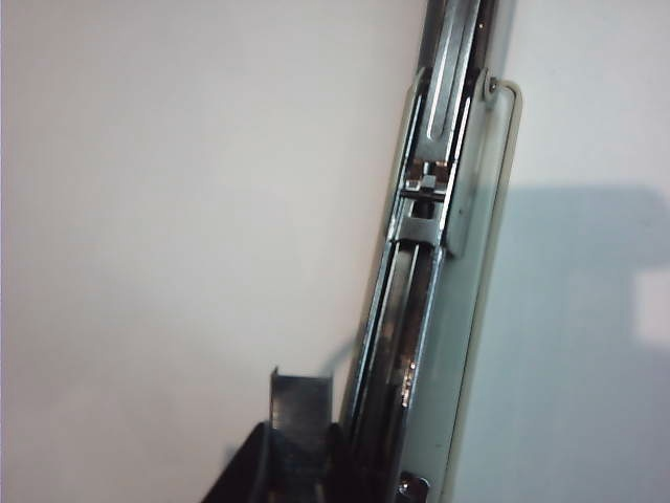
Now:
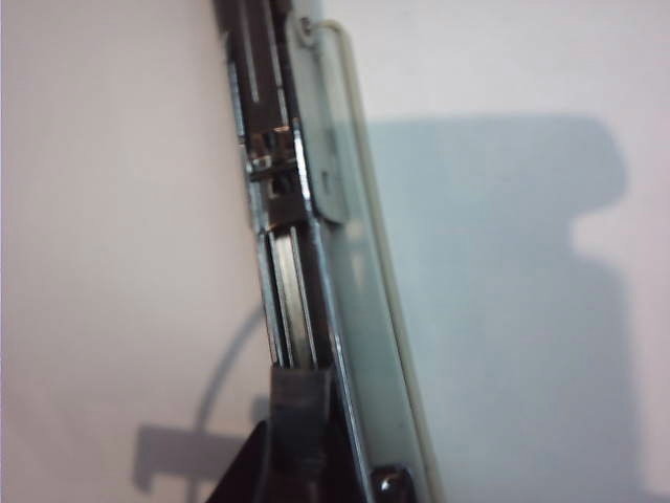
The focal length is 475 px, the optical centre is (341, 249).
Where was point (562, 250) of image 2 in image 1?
out of view
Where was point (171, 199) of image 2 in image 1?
[323, 214]
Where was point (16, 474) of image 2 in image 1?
[153, 444]
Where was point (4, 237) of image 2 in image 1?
[172, 235]
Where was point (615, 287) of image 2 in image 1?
out of view
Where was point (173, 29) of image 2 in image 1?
[340, 72]
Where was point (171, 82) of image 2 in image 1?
[334, 115]
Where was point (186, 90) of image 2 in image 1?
[347, 123]
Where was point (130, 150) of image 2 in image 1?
[291, 170]
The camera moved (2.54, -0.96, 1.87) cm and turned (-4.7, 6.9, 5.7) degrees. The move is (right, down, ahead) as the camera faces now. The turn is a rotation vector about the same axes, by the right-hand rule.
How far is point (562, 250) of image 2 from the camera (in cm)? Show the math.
Same point in image 1: out of view, so can't triangulate
Depth ≈ 12.3 cm
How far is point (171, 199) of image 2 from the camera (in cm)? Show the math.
Same point in image 1: (323, 214)
Lens distortion: small
Corrected for the turn = (323, 214) rotated by (4.7, -6.9, -5.7) degrees = (259, 179)
Disparity in x = 259 − 171 = 88 px
Pixels from centre = 259 − 341 = -82 px
Depth = (focal length × move right − pixels from centre × move ahead) ÷ disparity = (475 × 2.54 − (-82) × 1.87) ÷ 88 = (1206.5 − (-153.34)) ÷ 88 = 1359.84 ÷ 88 = 15.5 cm
